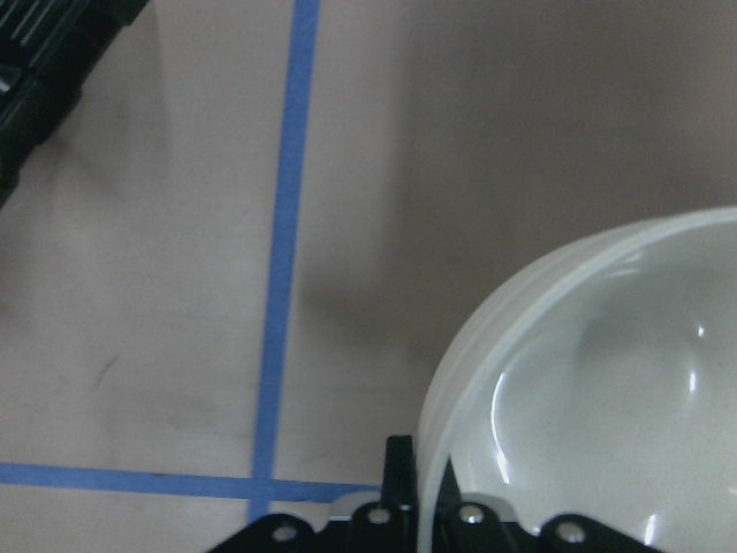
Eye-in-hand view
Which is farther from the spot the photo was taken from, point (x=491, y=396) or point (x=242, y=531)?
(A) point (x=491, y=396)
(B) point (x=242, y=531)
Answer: A
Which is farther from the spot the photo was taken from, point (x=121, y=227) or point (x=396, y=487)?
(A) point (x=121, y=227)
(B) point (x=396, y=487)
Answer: A
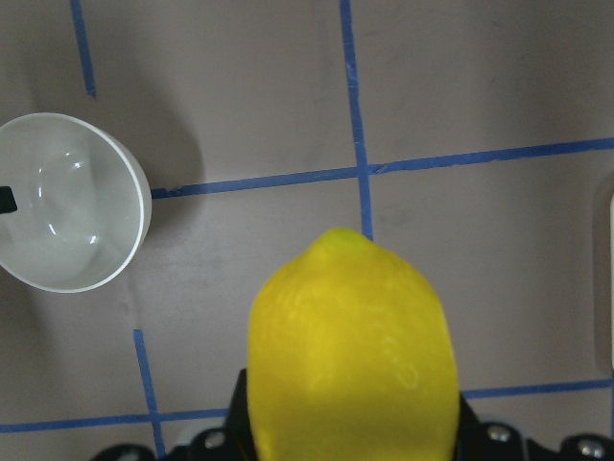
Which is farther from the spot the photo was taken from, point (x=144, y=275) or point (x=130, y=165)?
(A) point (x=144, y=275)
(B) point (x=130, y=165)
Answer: A
